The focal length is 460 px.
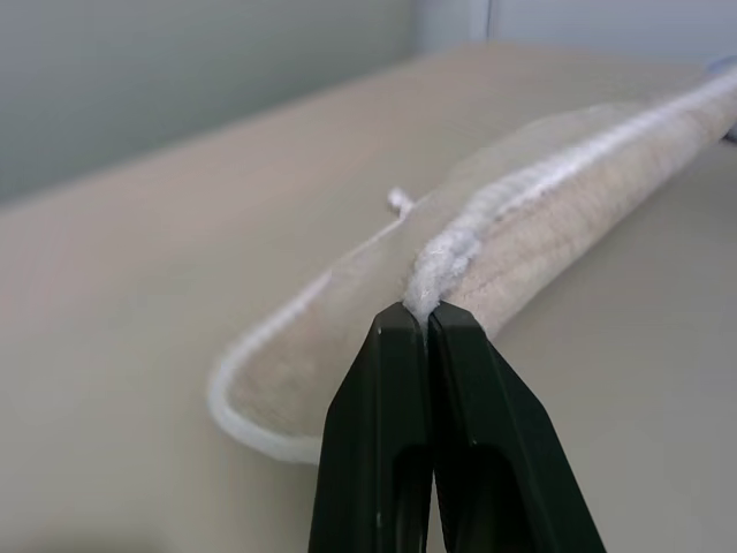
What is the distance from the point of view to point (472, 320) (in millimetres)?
81

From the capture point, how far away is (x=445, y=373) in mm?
70

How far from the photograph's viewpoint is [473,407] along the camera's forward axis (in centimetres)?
6.3

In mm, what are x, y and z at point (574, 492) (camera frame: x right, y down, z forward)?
(26, 27, 56)

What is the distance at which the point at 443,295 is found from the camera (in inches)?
3.76

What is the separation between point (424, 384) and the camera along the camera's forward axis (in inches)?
2.64

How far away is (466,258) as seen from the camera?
0.11 metres

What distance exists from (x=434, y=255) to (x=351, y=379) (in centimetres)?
4.1

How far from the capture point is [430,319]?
0.09 m

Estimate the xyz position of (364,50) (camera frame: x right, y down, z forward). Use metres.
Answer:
(-0.008, -0.425, 0.838)

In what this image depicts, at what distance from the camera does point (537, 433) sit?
2.43 inches

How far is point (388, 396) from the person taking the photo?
6.4 centimetres

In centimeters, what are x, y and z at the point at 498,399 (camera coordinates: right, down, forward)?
(1.8, 1.7, 6.5)
